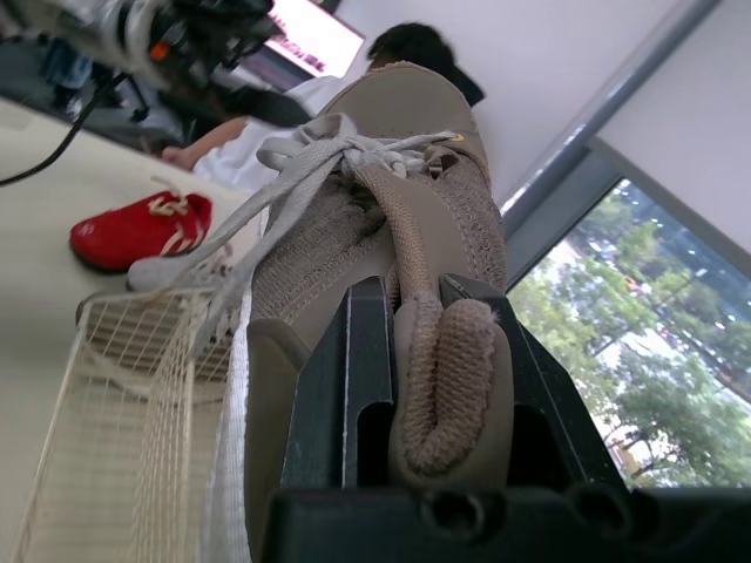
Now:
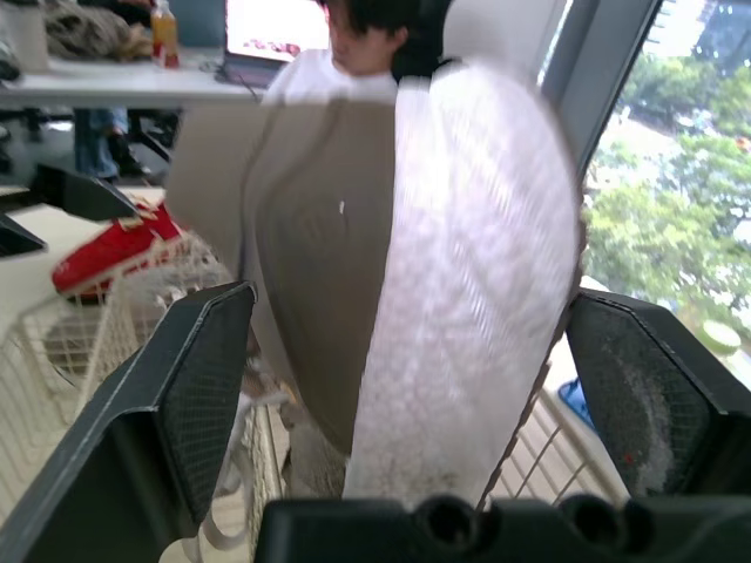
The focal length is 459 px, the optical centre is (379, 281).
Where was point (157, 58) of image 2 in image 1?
hidden
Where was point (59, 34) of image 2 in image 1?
out of view
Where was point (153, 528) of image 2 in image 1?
on the gripper
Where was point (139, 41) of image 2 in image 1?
out of view
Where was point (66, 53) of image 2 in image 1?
out of view
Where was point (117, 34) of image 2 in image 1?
out of view
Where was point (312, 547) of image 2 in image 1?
on the gripper
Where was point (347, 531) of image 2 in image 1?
on the gripper
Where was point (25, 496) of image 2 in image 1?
on the gripper
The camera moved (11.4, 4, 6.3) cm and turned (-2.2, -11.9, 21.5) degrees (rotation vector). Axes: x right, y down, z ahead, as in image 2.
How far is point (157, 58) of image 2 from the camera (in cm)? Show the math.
In image 1: hidden, so can't triangulate
Estimated depth ≈ 115.6 cm
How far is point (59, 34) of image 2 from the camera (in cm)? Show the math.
In image 1: out of view, so can't triangulate
Estimated depth ≈ 102.2 cm
